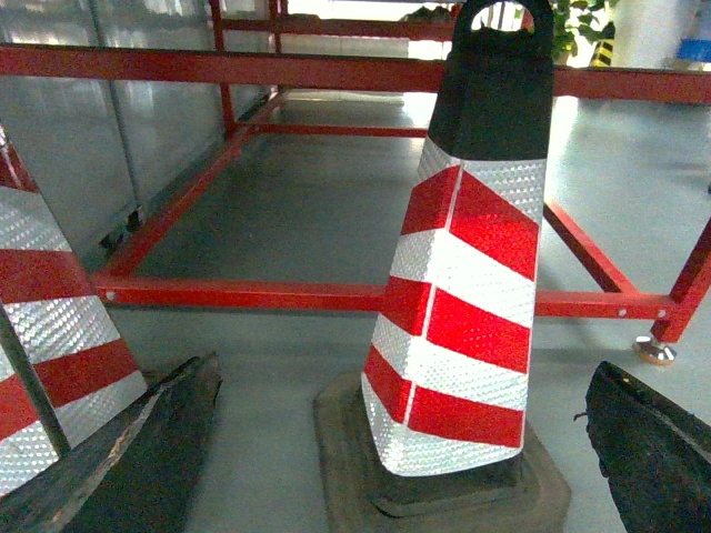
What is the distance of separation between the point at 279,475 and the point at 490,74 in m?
0.628

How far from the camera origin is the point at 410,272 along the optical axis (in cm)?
54.0

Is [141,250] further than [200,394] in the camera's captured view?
Yes

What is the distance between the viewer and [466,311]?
50.8 centimetres

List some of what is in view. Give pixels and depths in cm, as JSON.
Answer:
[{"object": "red-and-white striped traffic cone", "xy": [468, 300], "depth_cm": 50.2}]

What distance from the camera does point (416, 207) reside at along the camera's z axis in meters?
0.529

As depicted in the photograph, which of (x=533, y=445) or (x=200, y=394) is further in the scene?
(x=533, y=445)

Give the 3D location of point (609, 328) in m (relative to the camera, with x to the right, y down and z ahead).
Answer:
(0.579, 0.123, 1.066)

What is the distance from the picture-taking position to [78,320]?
0.542 meters

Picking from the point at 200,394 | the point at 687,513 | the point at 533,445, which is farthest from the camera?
the point at 533,445

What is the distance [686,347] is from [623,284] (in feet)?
0.765

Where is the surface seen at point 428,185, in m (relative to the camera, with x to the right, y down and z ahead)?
(0.068, -0.100, 0.494)

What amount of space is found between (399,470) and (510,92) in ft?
1.553

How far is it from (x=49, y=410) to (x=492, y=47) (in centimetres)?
58.9

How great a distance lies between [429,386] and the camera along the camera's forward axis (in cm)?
54.4

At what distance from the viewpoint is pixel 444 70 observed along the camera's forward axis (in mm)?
456

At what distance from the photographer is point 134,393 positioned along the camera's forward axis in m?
0.624

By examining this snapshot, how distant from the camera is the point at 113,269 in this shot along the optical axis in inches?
36.41
